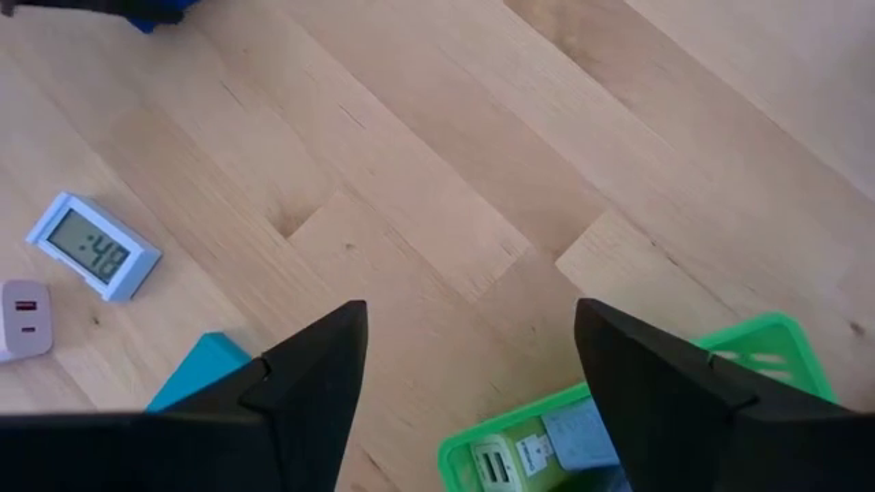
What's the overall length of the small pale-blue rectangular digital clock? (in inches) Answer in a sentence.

I make the small pale-blue rectangular digital clock about 2.6 inches.

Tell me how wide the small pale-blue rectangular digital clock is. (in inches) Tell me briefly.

roughly 1.4 inches

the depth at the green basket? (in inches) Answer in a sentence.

I'd estimate 7.2 inches.

